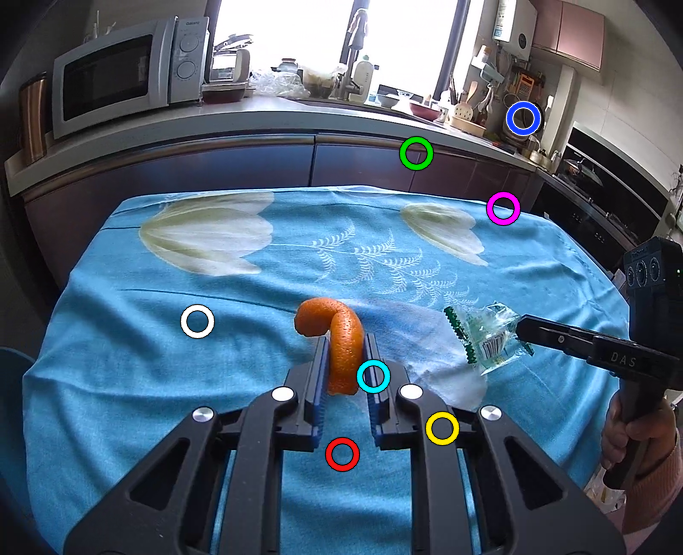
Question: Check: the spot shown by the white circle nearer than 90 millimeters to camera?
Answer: no

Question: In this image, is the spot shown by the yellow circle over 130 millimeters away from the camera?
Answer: no

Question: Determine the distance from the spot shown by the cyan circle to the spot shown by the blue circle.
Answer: 2143 millimeters

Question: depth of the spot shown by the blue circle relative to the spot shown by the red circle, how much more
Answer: 1197 millimeters

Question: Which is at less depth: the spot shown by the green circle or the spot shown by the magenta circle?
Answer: the spot shown by the magenta circle

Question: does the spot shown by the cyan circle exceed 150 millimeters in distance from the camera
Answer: no

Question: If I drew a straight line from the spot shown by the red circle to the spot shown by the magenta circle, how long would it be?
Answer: 506 millimeters

